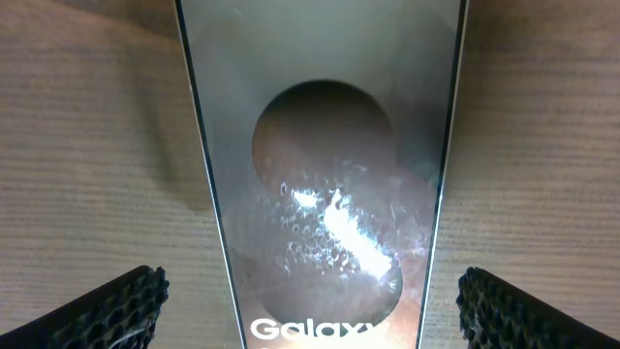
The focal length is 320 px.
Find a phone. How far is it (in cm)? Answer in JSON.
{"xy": [324, 76], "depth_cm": 9.0}
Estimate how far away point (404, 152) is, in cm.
9.9
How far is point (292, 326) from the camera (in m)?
0.132
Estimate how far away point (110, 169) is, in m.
0.112
